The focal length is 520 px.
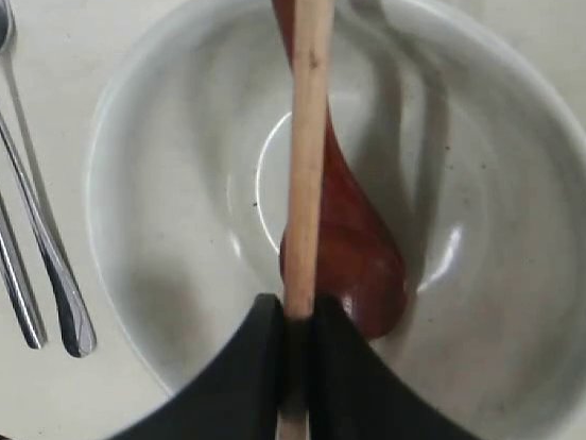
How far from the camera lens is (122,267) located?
6.21 inches

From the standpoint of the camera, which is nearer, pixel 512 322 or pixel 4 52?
pixel 512 322

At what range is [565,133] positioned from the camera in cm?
9.7

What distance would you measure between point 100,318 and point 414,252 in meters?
0.16

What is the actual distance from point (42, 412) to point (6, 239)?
0.11 m

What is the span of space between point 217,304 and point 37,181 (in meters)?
0.11

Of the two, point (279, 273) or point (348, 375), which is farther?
point (279, 273)

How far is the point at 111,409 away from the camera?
268 millimetres

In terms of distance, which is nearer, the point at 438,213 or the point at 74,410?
the point at 438,213

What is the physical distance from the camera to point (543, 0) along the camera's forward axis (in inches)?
5.24

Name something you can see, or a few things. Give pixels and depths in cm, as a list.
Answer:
- pale bowl (176, 234): 17.1 cm
- brown wooden spoon (354, 246): 15.2 cm
- wooden chopstick (309, 129): 9.2 cm

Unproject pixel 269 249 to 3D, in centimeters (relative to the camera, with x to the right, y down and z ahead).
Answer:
(-0.8, 1.0, 18.4)

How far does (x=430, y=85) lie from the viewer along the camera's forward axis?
0.477ft

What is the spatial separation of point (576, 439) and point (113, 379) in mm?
199

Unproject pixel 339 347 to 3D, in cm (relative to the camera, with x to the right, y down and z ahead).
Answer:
(0.8, 2.2, 9.3)

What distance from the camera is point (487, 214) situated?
0.494 ft

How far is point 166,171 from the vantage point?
0.16m

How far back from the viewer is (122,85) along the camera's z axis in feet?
0.42
